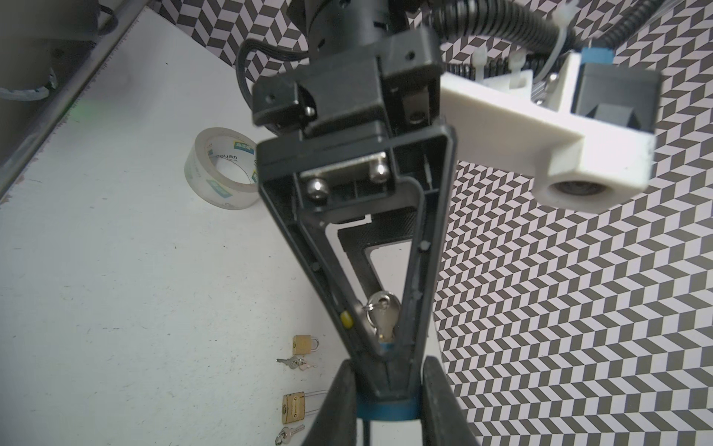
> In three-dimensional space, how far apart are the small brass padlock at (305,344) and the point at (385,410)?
32.5cm.
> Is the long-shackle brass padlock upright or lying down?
Lying
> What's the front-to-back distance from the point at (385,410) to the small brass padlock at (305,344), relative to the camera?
28.7cm.
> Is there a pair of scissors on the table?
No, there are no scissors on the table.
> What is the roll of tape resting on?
The roll of tape is on the white table.
